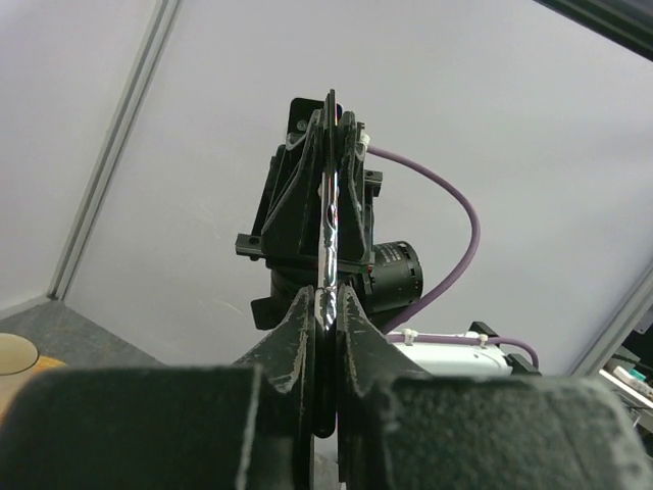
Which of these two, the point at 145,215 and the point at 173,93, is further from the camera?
the point at 145,215

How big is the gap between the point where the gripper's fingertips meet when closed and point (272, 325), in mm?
180

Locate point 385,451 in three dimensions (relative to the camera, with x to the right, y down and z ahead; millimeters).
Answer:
(4, 16, 30)

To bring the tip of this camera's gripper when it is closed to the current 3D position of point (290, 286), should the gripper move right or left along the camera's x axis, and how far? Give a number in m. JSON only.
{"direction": "left", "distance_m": 0.027}

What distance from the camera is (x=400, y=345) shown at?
14.90 inches

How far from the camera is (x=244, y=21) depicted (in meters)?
0.736

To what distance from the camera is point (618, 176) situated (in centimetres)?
71.4

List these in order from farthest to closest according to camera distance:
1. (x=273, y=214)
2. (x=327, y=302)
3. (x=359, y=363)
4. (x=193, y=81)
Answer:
(x=193, y=81), (x=273, y=214), (x=327, y=302), (x=359, y=363)

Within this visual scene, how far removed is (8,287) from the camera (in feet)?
2.447

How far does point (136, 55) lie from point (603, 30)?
0.827 m

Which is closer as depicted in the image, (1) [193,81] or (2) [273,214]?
(2) [273,214]

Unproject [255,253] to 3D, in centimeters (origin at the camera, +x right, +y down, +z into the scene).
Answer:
(-4.3, 0.4, 22.5)

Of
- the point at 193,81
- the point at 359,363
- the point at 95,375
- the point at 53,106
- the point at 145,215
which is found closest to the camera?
the point at 95,375

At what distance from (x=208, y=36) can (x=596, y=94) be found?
2.335ft

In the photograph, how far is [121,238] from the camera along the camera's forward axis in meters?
0.849

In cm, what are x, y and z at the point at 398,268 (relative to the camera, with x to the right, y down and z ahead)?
(5.3, 1.8, 32.1)

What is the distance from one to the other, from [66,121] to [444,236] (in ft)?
2.320

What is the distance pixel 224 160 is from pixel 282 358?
0.763 meters

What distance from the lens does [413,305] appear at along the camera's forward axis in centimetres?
34.6

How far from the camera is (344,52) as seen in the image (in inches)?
28.68

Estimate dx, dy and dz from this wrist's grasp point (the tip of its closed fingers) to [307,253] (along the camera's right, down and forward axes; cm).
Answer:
(-1.2, -1.5, 6.5)

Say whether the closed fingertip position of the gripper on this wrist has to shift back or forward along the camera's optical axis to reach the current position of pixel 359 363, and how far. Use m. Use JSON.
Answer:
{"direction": "back", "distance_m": 0.070}

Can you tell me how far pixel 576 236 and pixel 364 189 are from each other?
0.635 metres

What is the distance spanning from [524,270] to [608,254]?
15.4cm

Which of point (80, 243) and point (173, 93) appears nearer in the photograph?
point (173, 93)

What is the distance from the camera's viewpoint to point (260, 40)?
0.740m

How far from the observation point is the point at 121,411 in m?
0.032
